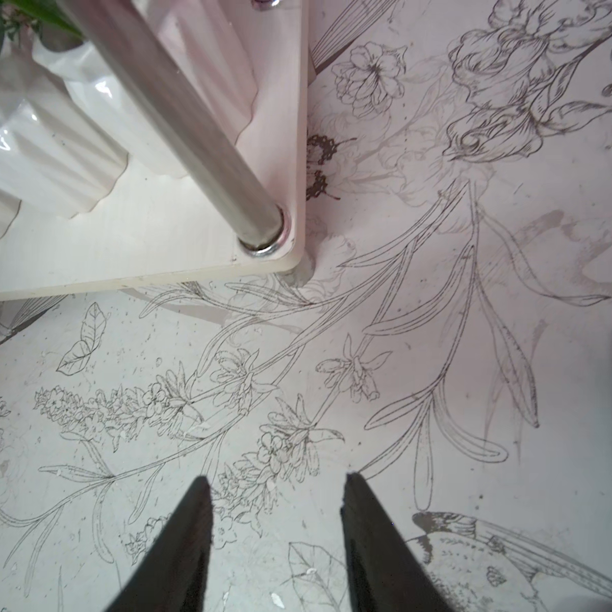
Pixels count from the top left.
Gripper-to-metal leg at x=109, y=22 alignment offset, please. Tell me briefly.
Adjust 4.0cm to the left and 10.6cm up.
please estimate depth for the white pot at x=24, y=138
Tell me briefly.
Close to 19.0cm.
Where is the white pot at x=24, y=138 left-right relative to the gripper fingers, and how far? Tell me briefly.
14.0cm to the left.
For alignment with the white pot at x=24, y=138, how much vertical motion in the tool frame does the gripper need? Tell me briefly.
Estimate: 7.7cm up.
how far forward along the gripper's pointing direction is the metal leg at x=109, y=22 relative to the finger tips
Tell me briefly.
Around 3.7cm to go.
